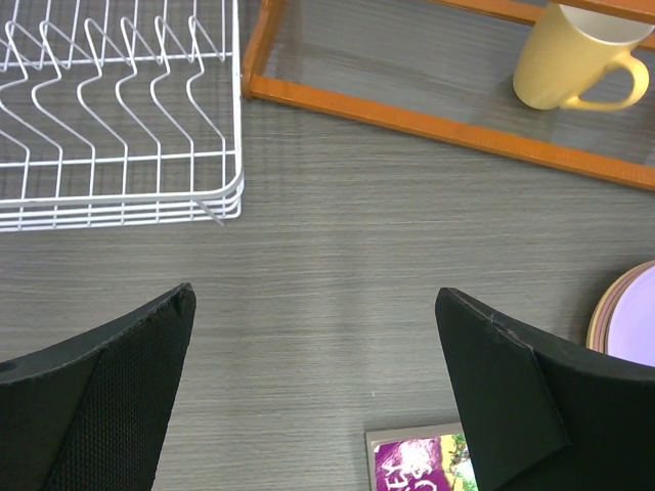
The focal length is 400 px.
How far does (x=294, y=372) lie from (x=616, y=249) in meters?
0.330

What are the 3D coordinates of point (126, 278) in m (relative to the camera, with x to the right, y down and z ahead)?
(-0.181, 0.028, 0.357)

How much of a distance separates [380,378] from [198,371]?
15.6cm

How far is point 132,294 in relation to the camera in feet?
1.161

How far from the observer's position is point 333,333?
35.4 centimetres

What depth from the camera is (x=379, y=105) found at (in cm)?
39.0

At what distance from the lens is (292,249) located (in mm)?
371

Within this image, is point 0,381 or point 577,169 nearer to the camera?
point 0,381

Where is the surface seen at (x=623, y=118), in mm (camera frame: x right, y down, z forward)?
(312, -137, 419)

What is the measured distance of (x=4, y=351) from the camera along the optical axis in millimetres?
337

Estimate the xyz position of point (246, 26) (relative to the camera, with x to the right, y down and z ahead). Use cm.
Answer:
(-8.7, -23.4, 42.0)

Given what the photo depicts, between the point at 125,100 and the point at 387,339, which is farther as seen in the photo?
the point at 125,100

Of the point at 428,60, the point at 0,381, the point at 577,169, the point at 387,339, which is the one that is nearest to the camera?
the point at 0,381

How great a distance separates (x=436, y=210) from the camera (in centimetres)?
38.8

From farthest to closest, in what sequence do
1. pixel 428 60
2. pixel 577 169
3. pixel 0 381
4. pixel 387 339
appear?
1. pixel 428 60
2. pixel 577 169
3. pixel 387 339
4. pixel 0 381

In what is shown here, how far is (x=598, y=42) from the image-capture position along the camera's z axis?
30.4 centimetres

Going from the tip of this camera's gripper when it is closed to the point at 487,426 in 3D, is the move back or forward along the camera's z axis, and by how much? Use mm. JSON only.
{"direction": "back", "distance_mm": 43}

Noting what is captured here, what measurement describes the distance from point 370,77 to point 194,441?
0.382 meters

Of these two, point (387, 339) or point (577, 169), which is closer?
point (387, 339)

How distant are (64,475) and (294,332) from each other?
280mm

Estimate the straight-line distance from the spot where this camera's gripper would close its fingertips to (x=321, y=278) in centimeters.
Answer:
21.6

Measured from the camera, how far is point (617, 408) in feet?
0.199

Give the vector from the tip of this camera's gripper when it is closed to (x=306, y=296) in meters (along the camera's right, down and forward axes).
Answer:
(-0.016, 0.025, 0.212)

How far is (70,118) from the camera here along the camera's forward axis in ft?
1.286

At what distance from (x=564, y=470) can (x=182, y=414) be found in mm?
319

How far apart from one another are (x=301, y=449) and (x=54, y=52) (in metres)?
0.456

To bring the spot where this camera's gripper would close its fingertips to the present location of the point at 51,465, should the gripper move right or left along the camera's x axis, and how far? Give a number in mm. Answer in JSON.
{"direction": "left", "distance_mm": 46}
